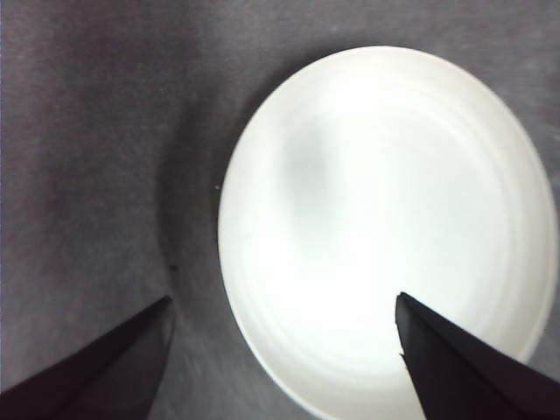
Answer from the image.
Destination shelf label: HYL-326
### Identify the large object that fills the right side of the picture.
It is a plain white plate or shallow dish.

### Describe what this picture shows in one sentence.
A white, round plate or shallow dish sits on a dark surface, with two dark gripper fingers reaching in from the bottom.

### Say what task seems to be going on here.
Reaching for a plate

### how far away is pixel (x=335, y=41) from the camera in this shot
Roughly is fine.
24 centimeters.

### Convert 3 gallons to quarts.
12 quarts

### From this vantage point, how far off is pixel (x=345, y=335)? Roughly is fine.
22 centimeters.

### Guess how far the white plate at (x=385, y=227) is from the lens. Roughly is fine.
23 centimeters.

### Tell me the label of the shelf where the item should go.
The destination shelf label is HYL-326.

